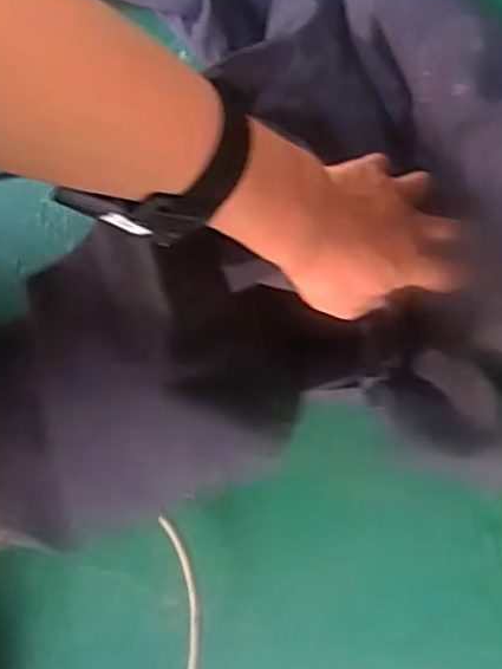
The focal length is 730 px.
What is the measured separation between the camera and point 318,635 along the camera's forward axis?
487mm

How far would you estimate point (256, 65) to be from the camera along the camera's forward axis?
0.486 m

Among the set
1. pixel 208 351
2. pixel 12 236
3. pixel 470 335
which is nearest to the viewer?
pixel 470 335

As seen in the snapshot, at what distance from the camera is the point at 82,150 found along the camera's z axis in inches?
11.62

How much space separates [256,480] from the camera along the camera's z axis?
50.5 centimetres

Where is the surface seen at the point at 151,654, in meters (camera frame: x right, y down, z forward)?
(-0.060, 0.200, 0.487)

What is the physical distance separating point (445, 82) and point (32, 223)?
0.314m

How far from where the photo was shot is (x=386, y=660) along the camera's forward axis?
47.9cm

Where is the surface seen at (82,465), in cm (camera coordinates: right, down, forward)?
(-10.0, 7.7, 46.0)

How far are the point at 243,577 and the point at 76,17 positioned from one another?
1.200 ft

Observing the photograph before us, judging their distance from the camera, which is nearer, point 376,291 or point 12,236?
point 376,291

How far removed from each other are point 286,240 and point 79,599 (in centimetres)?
27.8

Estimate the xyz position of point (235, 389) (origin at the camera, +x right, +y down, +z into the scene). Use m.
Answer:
(-0.008, 0.032, 0.450)

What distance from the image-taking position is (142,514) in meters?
0.479

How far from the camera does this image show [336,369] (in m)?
0.474

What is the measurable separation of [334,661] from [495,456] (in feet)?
0.580

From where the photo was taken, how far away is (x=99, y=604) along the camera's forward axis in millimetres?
495

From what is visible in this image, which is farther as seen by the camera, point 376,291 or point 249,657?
point 249,657

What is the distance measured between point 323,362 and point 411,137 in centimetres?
16.7

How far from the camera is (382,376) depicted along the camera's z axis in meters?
0.433

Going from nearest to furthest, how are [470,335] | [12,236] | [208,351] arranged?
[470,335] → [208,351] → [12,236]

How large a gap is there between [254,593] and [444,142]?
32.2cm
